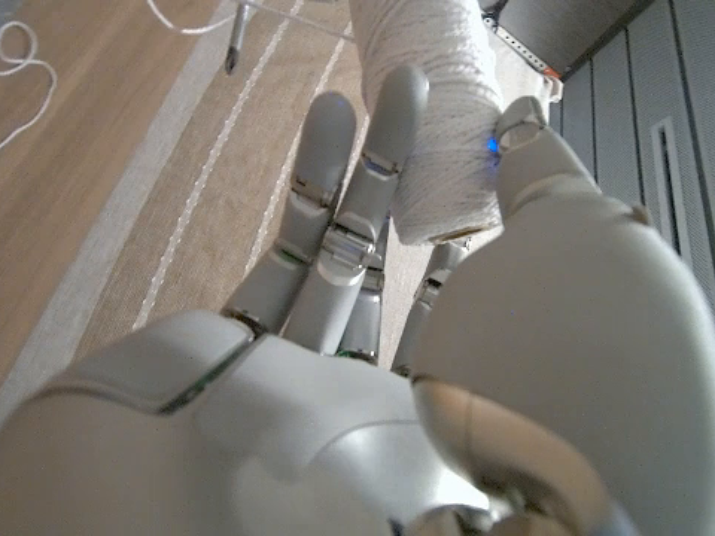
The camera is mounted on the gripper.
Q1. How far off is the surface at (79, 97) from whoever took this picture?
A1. 36.8 cm.

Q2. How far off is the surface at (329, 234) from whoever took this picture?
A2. 10.4 cm.

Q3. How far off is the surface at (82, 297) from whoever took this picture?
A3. 44.1 cm.

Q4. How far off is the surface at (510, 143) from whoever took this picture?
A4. 9.9 cm.

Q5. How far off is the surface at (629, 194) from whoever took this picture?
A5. 121.0 cm.

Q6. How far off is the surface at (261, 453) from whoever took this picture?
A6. 5.6 cm.

